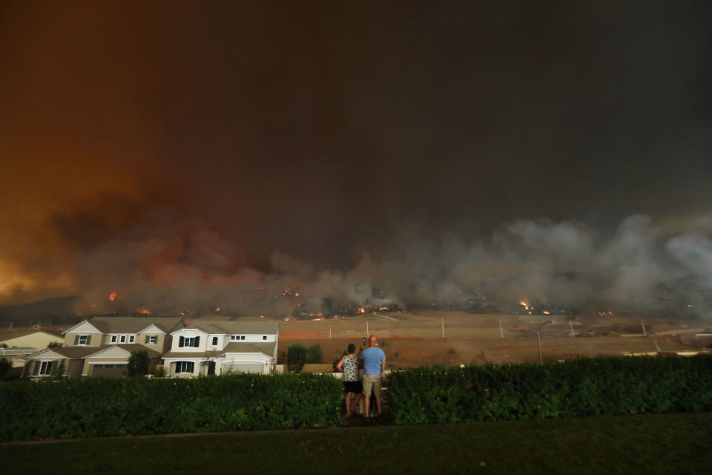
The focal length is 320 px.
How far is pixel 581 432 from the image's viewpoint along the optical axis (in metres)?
7.95

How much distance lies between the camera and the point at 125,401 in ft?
31.2

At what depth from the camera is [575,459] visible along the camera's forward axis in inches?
245

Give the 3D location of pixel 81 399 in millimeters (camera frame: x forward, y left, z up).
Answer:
(9570, 8187, -4828)

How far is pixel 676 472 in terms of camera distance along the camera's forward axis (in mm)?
5676

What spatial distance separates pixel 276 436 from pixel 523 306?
8231 centimetres

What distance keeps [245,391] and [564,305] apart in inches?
2668

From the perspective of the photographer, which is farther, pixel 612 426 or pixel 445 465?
pixel 612 426

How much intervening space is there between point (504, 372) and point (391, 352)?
38670mm

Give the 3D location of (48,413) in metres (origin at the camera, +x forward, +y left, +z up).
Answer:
(9.54, 9.13, -5.23)

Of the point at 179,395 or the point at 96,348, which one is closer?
the point at 179,395

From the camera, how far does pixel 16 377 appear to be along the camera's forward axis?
1292 inches

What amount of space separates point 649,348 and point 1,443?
165ft

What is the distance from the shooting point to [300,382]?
995 cm

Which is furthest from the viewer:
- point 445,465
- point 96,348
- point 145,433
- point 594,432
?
point 96,348

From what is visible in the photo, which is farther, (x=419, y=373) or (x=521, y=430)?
(x=419, y=373)

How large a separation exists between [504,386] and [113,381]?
1221cm

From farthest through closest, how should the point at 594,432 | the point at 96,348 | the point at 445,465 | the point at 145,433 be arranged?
the point at 96,348, the point at 145,433, the point at 594,432, the point at 445,465

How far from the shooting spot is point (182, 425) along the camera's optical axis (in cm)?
944

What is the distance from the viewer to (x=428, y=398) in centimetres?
988

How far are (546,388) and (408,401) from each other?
447 cm

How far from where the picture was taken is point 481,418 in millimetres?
9781

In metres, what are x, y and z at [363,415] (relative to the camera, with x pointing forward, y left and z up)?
(10.79, -0.26, -5.99)
